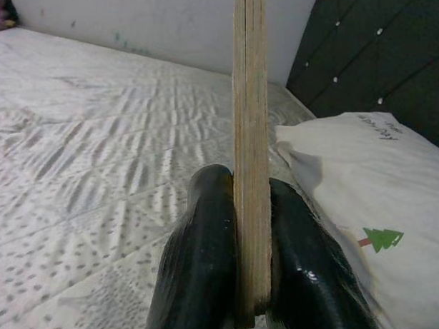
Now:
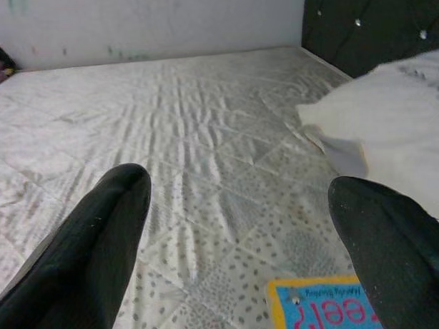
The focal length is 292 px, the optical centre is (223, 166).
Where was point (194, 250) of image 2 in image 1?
[175, 204]
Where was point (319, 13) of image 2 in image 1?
[306, 64]
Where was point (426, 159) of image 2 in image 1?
[364, 174]
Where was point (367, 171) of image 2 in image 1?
[322, 177]
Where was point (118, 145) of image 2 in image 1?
[116, 115]
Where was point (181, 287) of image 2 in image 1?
[162, 226]
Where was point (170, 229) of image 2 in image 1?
[157, 186]
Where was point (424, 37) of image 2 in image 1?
[380, 102]
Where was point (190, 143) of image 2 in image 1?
[181, 130]
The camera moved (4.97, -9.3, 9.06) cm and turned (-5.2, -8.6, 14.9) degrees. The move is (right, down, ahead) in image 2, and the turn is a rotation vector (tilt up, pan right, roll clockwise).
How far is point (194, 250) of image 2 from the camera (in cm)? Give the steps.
In image 1: (175, 204)
Lens distortion: small
Without the rotation = (175, 204) rotated by (5.2, 8.6, -14.9) degrees = (227, 182)
Shift in y = 182 - 250 = -68 px
Pixels from centre = 182 - 166 = 16 px
Depth = (focal length * move down - pixels from centre * move ahead) / shift = (292 * (-9.3) - 16 * 9.06) / (-68) = (-2715.6 - 144.96) / (-68) = -2860.56 / (-68) = 42.1 cm
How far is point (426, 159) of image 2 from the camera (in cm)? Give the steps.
In image 1: (364, 174)
Lens distortion: small
Without the rotation = (364, 174) rotated by (5.2, 8.6, -14.9) degrees = (417, 101)
Shift in y = 101 - 159 = -58 px
Pixels from centre = 101 - 166 = -65 px
Depth = (focal length * move down - pixels from centre * move ahead) / shift = (292 * (-9.3) - (-65) * 9.06) / (-58) = (-2715.6 - (-588.9)) / (-58) = -2126.7 / (-58) = 36.7 cm
